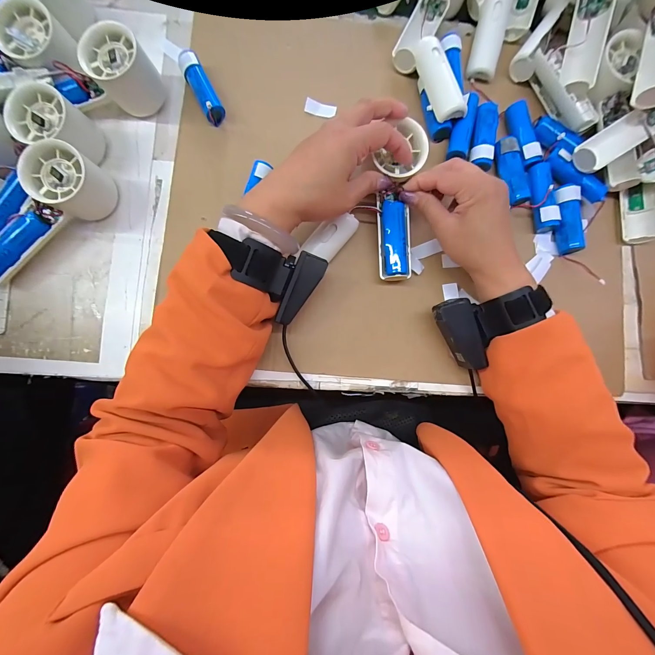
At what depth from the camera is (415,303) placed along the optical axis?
32.6cm

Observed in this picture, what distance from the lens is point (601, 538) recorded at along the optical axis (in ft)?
0.711

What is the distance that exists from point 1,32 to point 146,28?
13.3 centimetres

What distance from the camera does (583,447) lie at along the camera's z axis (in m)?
0.249

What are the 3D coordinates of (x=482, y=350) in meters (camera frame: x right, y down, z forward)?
(0.149, 0.022, 0.289)

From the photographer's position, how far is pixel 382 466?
247mm

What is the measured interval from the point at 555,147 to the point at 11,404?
0.817m

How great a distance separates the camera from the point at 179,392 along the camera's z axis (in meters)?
0.234

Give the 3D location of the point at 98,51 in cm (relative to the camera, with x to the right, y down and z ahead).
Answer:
(-22.2, -26.8, 29.3)

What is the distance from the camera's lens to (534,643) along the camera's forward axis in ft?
0.453

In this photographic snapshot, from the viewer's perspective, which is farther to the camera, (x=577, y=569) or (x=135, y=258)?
(x=135, y=258)

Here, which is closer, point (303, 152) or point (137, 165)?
point (303, 152)

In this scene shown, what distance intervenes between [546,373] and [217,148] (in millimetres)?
399

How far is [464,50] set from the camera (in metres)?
0.359

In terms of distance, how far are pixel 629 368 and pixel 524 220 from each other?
197 mm

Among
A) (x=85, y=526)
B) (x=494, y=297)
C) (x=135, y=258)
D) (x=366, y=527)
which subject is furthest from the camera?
(x=135, y=258)

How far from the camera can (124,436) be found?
0.223 meters

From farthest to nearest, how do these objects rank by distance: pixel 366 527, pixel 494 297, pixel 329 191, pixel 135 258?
pixel 135 258 → pixel 494 297 → pixel 329 191 → pixel 366 527

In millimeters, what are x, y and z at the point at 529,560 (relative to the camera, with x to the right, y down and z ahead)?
(120, 138, 179)

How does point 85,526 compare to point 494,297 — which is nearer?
point 85,526

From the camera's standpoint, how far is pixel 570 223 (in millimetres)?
324

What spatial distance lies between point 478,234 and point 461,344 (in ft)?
0.333

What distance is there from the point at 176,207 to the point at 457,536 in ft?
1.303
